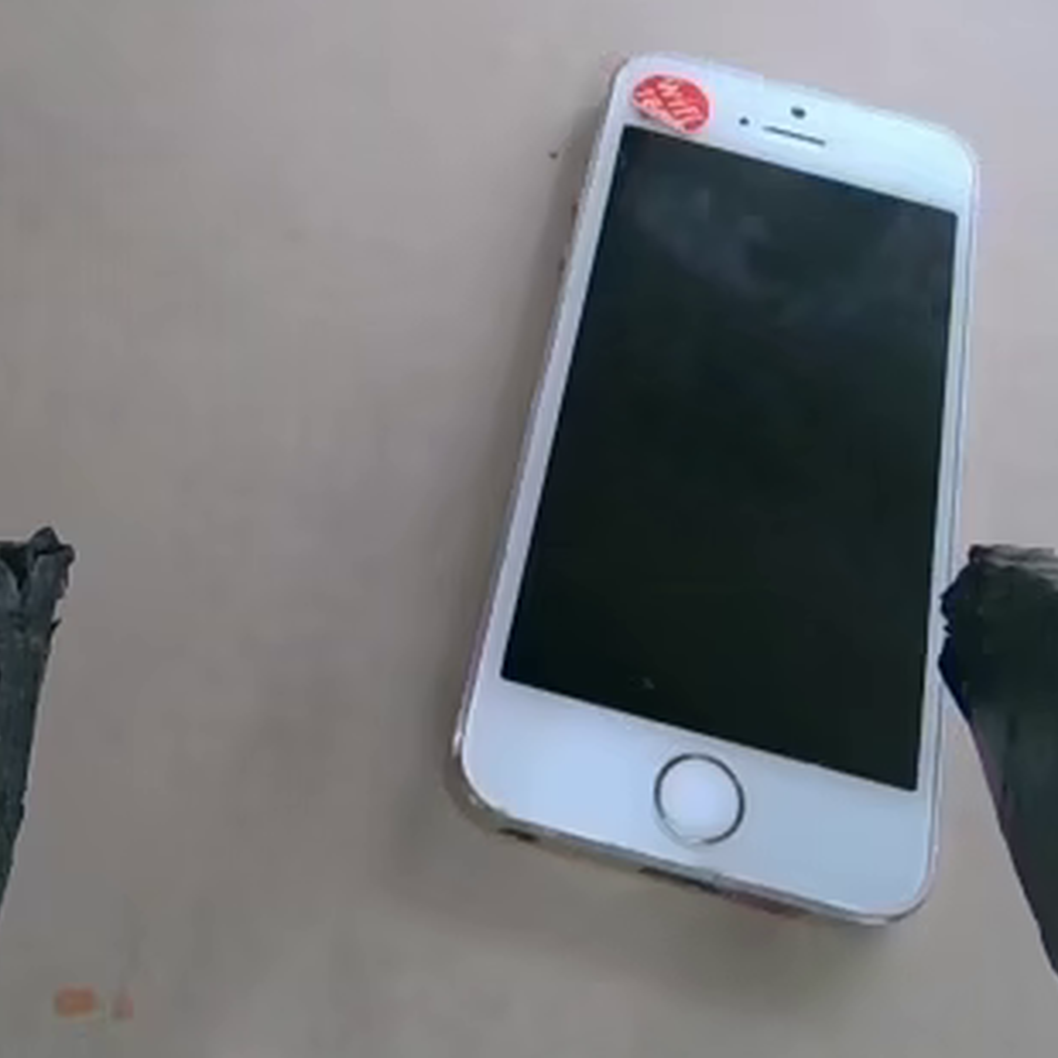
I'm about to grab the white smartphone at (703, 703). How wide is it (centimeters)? 5.5 centimeters or so.
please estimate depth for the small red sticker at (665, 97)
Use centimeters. About 19.8 centimeters.
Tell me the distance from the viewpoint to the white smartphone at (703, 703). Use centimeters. Maybe 15.7 centimeters.
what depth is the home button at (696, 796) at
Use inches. Its depth is about 6.0 inches.
